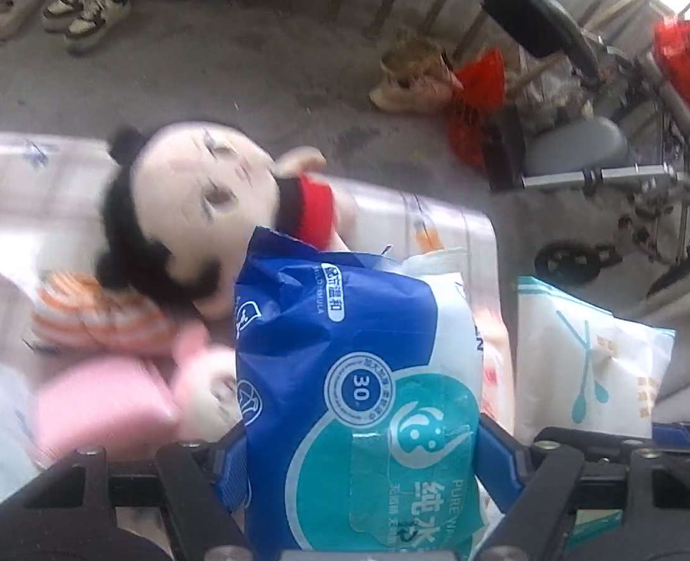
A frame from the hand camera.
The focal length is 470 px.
[INFO] farthest of the point at <352, 240> and the point at <17, 132>: The point at <17, 132>.
[INFO] less depth (the point at <689, 311> vs the point at <263, 211>): The point at <263, 211>.
[INFO] camera depth of the point at <495, 96>: 110.8 centimeters.
[INFO] which farther the point at <152, 306> or the point at <431, 106>: The point at <431, 106>.
[INFO] distance between the point at <689, 311> and the point at <17, 132>: 158.4 centimeters.
